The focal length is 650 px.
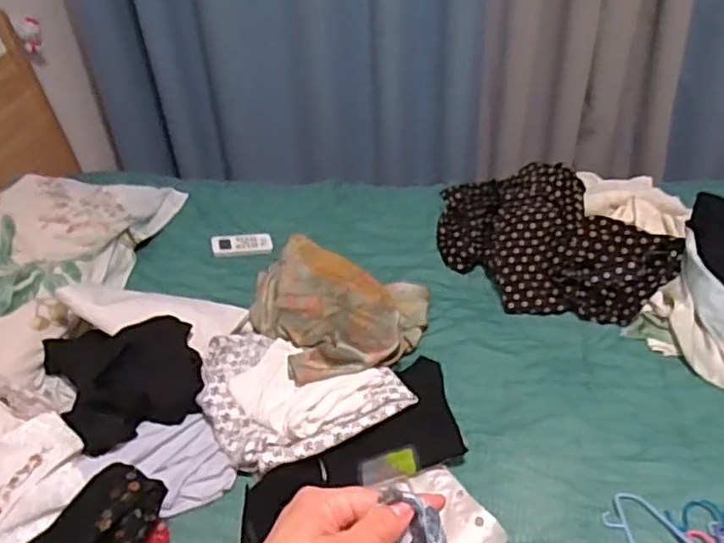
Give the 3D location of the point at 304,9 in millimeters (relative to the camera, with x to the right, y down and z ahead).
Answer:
(-172, -779, 1926)

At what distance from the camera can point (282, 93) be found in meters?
2.157

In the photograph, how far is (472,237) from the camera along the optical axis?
134.9 cm

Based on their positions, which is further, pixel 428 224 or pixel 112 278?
pixel 428 224

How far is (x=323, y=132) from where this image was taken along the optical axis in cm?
222.0

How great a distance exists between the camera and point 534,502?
0.942 m

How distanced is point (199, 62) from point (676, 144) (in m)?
1.518

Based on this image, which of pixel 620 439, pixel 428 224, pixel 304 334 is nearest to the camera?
pixel 620 439

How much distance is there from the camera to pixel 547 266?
4.044 feet

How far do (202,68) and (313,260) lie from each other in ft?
3.524

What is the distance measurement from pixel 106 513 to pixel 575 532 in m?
0.627

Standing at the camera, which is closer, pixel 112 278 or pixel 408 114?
pixel 112 278

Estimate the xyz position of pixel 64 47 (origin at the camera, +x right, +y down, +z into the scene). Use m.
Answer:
(-0.938, -0.707, 2.038)

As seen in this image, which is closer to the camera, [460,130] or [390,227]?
[390,227]

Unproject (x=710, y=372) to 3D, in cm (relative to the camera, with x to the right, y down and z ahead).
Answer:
(57.0, 16.4, 105.8)

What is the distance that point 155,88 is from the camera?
211.3cm

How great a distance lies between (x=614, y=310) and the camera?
1.196m

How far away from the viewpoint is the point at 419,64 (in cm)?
195.5

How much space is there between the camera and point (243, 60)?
6.805 ft

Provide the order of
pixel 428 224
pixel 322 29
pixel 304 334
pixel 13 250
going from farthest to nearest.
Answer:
pixel 322 29 > pixel 428 224 > pixel 13 250 > pixel 304 334

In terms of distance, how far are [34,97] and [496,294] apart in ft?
4.455

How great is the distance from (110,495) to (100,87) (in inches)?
63.61

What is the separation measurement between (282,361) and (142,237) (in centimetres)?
54.5
